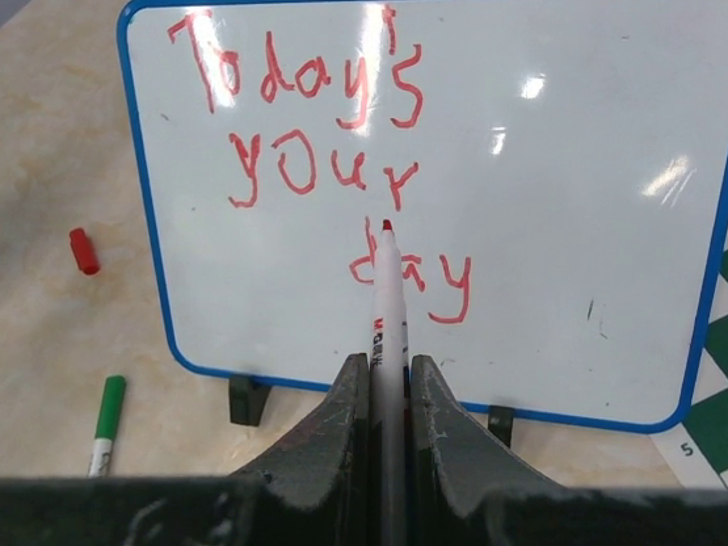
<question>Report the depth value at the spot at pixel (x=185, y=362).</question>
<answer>361mm</answer>
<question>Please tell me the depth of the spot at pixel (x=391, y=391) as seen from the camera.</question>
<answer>112mm</answer>
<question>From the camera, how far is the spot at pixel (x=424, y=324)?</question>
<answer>300mm</answer>
